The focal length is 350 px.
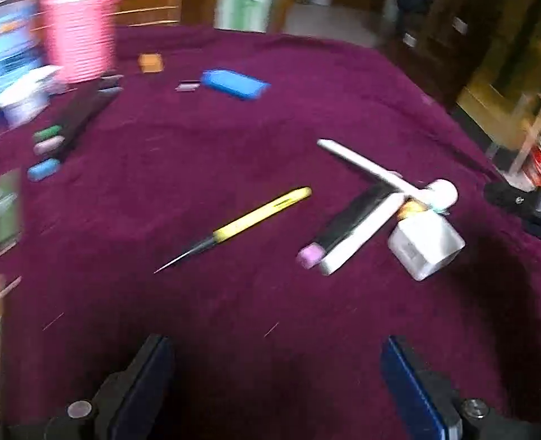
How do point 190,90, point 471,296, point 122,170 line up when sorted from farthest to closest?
point 190,90 > point 122,170 > point 471,296

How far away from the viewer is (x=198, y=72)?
16.91 inches

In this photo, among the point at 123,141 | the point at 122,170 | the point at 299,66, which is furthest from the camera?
the point at 299,66

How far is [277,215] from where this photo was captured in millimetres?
276

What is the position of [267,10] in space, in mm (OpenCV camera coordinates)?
(-15, -818, 1170)

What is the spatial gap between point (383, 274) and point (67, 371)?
23.1 cm

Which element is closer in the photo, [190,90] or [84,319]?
[84,319]

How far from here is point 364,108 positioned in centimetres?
43.7

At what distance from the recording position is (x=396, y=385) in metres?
0.092

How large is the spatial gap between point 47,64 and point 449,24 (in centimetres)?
344.9

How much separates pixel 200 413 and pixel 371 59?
2.067 ft

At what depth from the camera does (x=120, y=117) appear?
13.30 inches

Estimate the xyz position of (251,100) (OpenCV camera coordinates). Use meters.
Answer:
(-0.022, -0.142, 0.395)

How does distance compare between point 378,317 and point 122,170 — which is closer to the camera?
point 378,317

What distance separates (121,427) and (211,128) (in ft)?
1.027

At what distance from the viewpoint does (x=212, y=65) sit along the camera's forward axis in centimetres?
45.2

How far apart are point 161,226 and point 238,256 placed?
6.3cm

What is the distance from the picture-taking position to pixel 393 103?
46.4 centimetres

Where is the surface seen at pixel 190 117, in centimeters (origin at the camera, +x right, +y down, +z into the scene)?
(-8.6, -11.1, 35.3)

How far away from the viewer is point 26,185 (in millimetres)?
253

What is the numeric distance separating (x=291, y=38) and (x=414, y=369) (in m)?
0.603

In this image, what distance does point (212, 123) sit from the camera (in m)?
0.350

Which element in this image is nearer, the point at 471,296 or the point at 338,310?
the point at 338,310
